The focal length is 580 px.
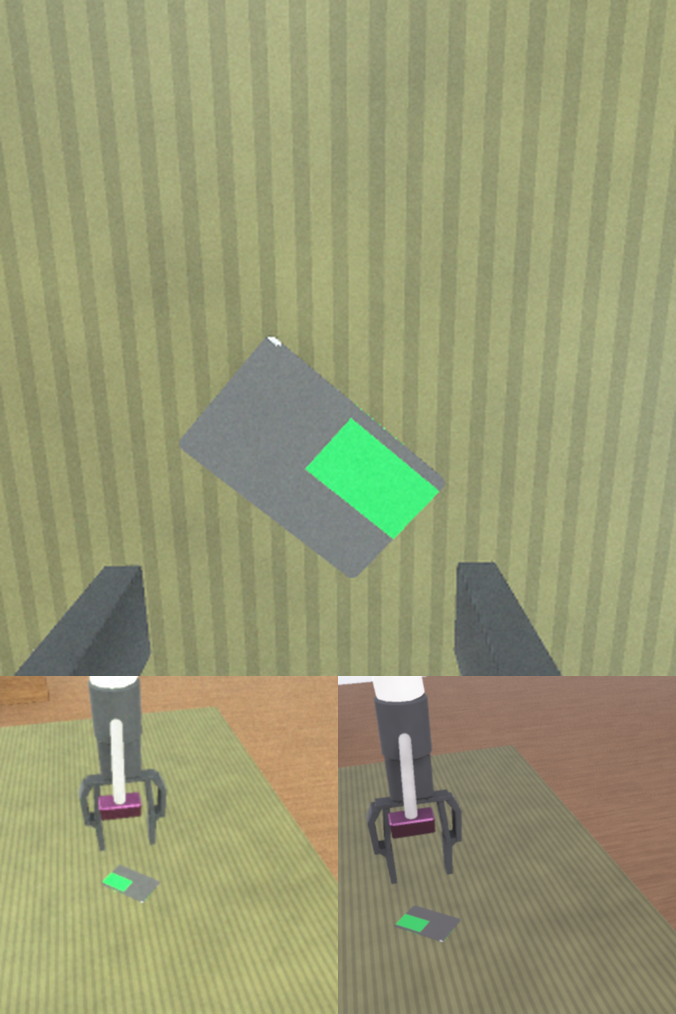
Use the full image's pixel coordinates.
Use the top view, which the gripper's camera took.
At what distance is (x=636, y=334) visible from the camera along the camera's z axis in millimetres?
207

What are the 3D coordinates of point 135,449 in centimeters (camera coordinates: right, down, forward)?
(-7.4, 4.1, 20.9)

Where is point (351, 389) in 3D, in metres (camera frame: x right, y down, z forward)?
(0.005, 0.019, 0.208)

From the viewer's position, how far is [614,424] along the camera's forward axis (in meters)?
0.212

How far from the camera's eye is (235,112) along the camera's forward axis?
19.4 centimetres

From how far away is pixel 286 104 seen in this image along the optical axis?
0.194 meters

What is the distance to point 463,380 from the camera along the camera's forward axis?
208 millimetres

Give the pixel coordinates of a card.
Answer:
(311, 459)

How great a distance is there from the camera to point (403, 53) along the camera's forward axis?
0.632ft

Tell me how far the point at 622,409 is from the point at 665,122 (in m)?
0.096

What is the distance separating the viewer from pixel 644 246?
0.665 ft

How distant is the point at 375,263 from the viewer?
0.661 feet
